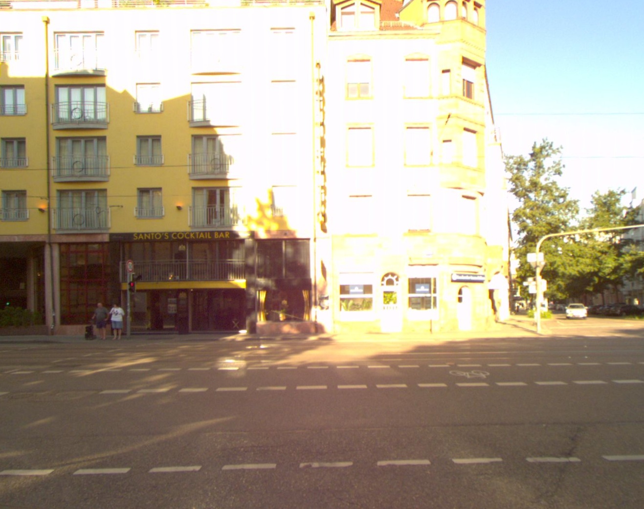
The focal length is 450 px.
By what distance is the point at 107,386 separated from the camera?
8.86m

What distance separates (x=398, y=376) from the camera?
9218mm

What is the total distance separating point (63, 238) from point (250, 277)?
32.2ft

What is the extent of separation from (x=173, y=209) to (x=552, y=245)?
44.1 metres

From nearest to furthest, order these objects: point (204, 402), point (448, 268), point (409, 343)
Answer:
point (204, 402)
point (409, 343)
point (448, 268)

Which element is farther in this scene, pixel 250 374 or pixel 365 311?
pixel 365 311

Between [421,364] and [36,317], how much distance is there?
69.4 feet

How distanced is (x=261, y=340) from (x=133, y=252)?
890 cm

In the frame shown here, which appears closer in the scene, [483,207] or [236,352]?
[236,352]

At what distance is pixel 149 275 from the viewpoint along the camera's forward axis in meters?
23.5

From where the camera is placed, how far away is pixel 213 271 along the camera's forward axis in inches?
922

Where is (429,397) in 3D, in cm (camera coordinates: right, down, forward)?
(184, 243, 729)

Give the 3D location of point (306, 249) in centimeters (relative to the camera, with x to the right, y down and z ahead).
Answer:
(-75, -19, 2356)

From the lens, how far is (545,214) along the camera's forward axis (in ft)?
167

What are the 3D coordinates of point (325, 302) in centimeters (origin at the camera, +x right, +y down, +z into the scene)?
(22, 254, 2288)

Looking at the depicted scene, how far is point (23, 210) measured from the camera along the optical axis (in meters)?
21.6

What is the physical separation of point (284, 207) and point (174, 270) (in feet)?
21.9

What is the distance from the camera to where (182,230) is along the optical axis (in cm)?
2338

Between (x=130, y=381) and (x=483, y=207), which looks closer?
(x=130, y=381)

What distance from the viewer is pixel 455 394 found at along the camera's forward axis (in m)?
7.43

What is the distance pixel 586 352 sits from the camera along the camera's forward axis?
43.9ft

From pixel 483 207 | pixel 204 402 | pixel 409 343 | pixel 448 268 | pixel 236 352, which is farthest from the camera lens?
pixel 483 207

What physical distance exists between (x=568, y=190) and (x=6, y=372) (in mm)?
53333
